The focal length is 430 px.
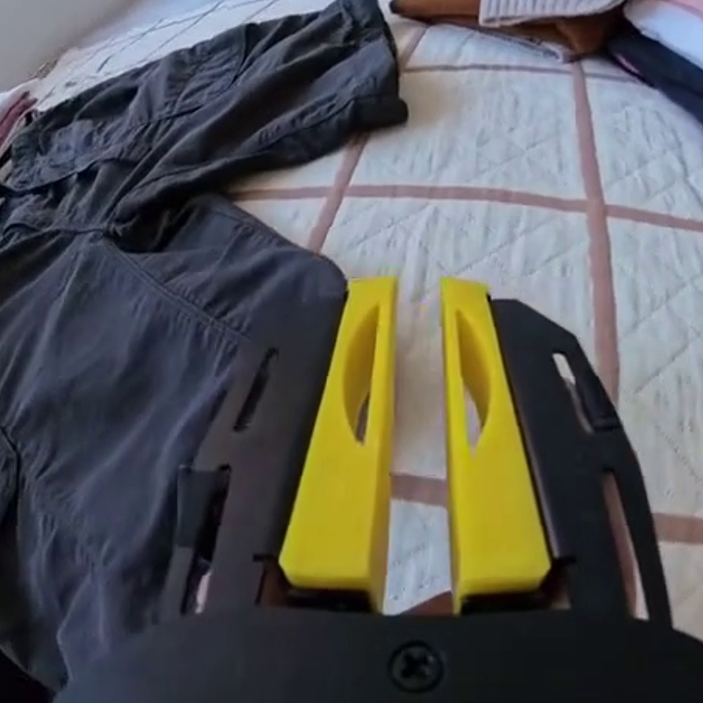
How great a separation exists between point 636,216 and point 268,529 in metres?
0.278

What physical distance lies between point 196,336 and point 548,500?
22.3 centimetres

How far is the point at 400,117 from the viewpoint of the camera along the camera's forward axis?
1.085 feet

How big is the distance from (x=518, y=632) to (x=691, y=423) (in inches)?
7.15

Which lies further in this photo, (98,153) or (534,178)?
(98,153)

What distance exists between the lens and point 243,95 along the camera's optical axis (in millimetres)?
360

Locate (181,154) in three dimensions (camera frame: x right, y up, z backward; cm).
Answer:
(-14.8, 16.2, -33.5)

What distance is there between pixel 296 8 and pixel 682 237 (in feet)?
2.264

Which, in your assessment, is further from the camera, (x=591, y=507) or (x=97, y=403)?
(x=97, y=403)

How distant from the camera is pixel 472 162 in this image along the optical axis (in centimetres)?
28.9

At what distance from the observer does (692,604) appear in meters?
0.128

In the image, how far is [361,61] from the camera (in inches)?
13.91

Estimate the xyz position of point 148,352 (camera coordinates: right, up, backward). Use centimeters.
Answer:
(-12.7, -0.1, -25.9)

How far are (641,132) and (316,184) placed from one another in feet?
0.860

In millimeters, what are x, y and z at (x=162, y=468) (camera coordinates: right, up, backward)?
(-105, -63, -226)

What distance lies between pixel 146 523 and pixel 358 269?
0.620 ft

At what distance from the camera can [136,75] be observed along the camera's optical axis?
505mm

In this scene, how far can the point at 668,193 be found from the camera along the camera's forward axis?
23.2 cm

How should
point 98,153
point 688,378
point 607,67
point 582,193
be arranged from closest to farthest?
point 688,378
point 582,193
point 607,67
point 98,153

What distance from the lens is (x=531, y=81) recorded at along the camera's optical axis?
0.328 metres

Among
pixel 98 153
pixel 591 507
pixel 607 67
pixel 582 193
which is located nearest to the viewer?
pixel 591 507

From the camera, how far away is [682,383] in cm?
17.3

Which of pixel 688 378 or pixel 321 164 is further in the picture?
pixel 321 164
